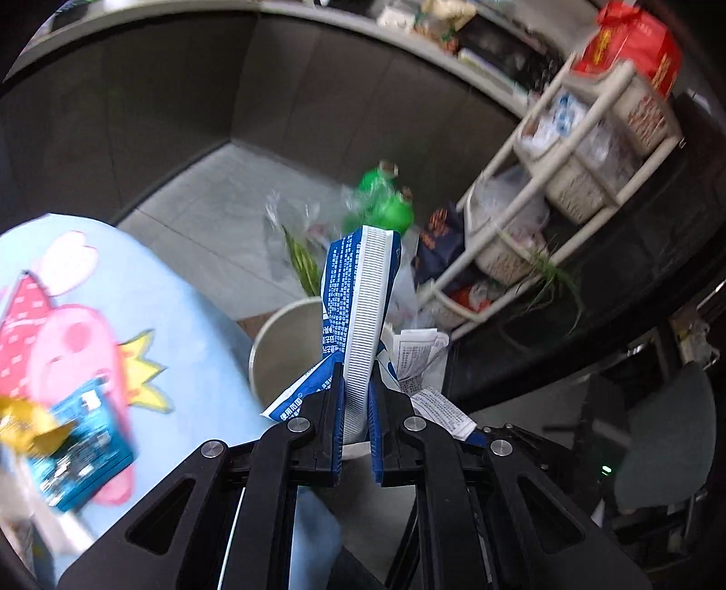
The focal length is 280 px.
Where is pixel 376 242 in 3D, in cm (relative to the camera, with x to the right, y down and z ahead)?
(0.9, -2.8, 11.9)

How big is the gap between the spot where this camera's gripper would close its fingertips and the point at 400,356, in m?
0.09

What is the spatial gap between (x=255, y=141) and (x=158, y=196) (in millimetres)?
547

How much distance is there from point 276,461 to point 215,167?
1.35m

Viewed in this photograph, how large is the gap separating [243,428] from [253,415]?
1.2cm

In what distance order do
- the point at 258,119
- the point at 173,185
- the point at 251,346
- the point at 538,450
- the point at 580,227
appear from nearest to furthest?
the point at 538,450, the point at 251,346, the point at 580,227, the point at 173,185, the point at 258,119

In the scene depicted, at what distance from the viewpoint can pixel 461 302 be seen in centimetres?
87.1

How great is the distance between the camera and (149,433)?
0.424ft

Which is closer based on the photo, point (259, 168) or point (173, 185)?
point (173, 185)

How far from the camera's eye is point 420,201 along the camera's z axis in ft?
3.75

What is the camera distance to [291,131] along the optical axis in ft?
3.45

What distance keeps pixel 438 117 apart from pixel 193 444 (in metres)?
1.12

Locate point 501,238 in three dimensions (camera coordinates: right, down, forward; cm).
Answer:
(35.2, -16.3, 59.8)

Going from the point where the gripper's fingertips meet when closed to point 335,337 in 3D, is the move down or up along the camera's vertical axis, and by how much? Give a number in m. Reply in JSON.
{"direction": "up", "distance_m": 0.020}

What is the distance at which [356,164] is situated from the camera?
109.8 cm

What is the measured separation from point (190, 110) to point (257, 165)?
454mm

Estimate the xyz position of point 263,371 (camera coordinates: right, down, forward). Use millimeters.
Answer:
(-107, 76, 301)

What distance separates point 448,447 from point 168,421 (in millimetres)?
168

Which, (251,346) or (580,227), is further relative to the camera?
(580,227)

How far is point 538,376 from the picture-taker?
22.61 inches

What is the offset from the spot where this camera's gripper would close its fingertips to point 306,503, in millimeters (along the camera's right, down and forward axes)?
(-35, 105, 27)

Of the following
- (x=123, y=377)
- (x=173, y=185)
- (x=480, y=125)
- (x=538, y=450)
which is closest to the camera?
(x=123, y=377)

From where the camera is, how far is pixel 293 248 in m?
0.92

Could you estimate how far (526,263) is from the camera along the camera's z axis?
62.3 cm

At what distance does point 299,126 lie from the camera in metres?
1.02

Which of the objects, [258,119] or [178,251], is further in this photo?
[258,119]

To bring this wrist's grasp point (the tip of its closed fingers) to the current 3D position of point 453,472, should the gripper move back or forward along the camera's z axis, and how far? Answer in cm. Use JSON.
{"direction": "back", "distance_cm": 7.4}
